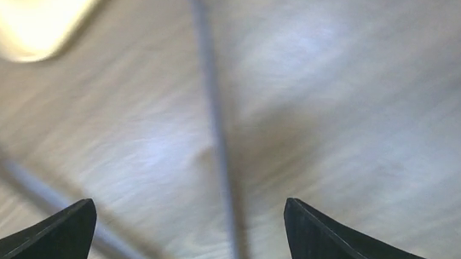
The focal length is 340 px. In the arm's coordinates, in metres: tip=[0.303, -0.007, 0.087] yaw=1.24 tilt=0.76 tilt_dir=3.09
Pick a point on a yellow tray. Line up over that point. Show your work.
Yellow tray: at (25, 28)
Going straight down, the gripper lands at: (221, 175)
Offset right in the image: about -0.138 m
Offset up in the image: about 0.102 m
Image right, in the arm's axes = (cos(yaw), sin(yaw)) = (cos(1.24), sin(1.24)) = (0.325, 0.946)
Image up, in the arm's axes = (-sin(yaw), cos(yaw)) = (-0.946, 0.325)
Move = offset right * image right + offset up * image up = -0.138 * (0.325, 0.946) + 0.102 * (-0.946, 0.325) = (-0.141, -0.097) m
Target = tip + move = (0.303, -0.007) + (-0.141, -0.097) = (0.162, -0.104) m
Length of the move = sqrt((-0.141)^2 + (-0.097)^2) = 0.171 m
Already lined up (within 0.02 m)? 0.171 >= 0.02, so no
